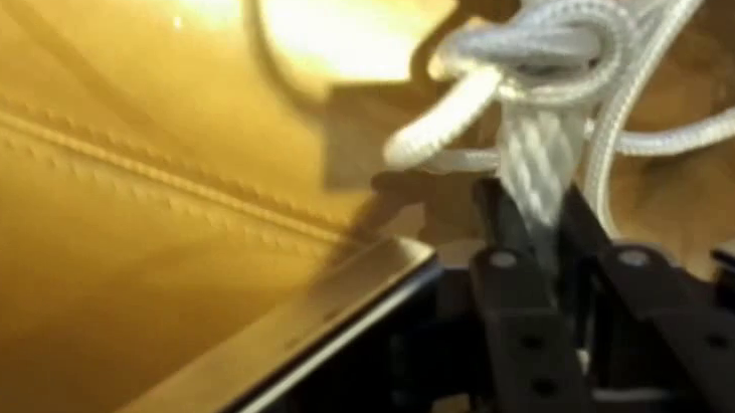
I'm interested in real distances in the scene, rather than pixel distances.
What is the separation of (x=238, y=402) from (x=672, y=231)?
187 mm

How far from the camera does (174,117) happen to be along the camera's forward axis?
23.7 centimetres

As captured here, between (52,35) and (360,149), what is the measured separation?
10.2 cm

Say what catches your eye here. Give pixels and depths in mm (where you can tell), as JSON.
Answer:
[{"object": "rope", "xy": [539, 160]}, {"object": "chair", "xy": [12, 183], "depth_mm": 228}]

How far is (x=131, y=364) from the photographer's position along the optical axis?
0.690 ft

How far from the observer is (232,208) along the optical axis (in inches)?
9.51

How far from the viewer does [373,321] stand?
11.5 centimetres

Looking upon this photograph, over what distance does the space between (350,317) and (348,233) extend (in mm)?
134

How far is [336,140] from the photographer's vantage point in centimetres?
24.0

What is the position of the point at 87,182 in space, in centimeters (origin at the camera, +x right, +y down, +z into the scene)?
(-8.7, -0.8, 23.4)

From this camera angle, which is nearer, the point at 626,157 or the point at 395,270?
the point at 395,270

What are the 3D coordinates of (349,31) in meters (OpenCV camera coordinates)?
(-0.006, -0.055, 0.229)

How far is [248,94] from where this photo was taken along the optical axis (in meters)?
0.237

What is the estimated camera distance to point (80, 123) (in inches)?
9.28

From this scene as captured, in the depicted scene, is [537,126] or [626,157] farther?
[626,157]

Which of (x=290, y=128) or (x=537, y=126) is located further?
(x=290, y=128)

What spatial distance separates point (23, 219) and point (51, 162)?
0.80 inches

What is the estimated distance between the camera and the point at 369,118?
23.8 cm
